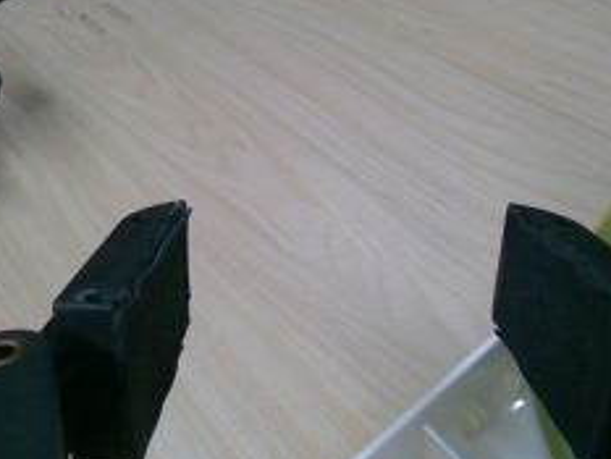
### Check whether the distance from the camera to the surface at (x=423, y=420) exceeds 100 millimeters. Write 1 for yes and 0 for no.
1

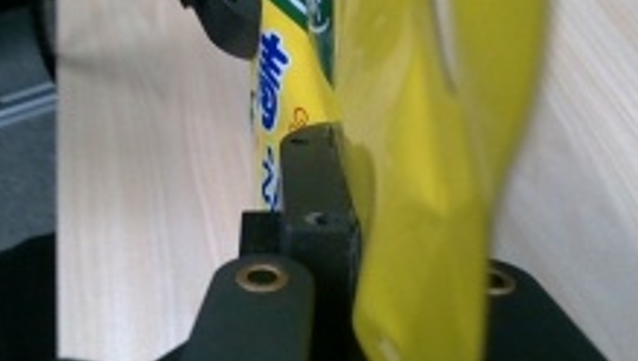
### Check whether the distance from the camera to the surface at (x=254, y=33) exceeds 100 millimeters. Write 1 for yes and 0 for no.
1

